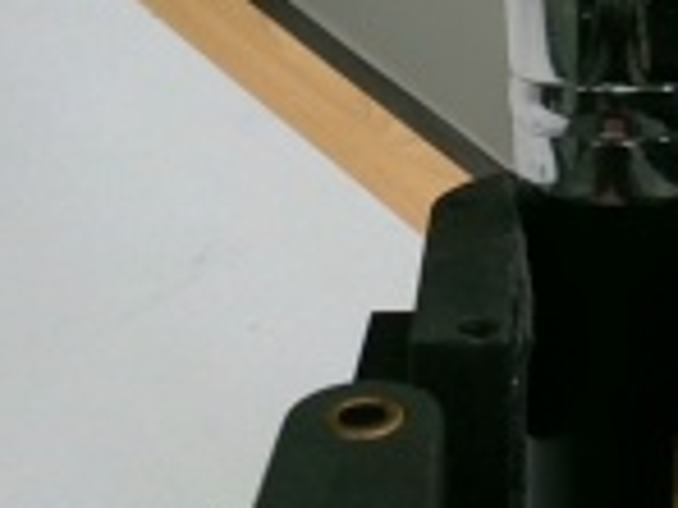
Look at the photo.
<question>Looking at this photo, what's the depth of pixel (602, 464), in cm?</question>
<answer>roughly 8.4 cm</answer>
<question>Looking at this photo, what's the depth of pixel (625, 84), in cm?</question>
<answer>roughly 7.5 cm</answer>
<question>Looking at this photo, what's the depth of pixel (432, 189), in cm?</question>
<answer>roughly 49.8 cm</answer>
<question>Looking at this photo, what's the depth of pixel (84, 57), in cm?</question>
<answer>roughly 45.9 cm</answer>
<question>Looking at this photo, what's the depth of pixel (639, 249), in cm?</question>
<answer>roughly 7.8 cm</answer>
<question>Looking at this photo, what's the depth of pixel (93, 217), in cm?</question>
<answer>roughly 37.8 cm</answer>
